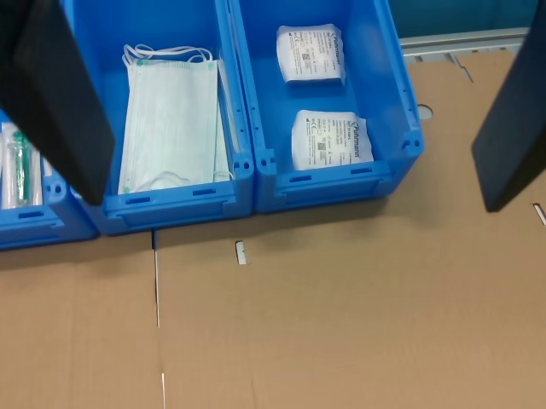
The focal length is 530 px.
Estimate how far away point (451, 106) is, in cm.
64.5
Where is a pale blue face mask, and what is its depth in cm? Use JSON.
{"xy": [171, 115], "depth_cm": 56.6}
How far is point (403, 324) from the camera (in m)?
0.482
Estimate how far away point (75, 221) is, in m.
0.459
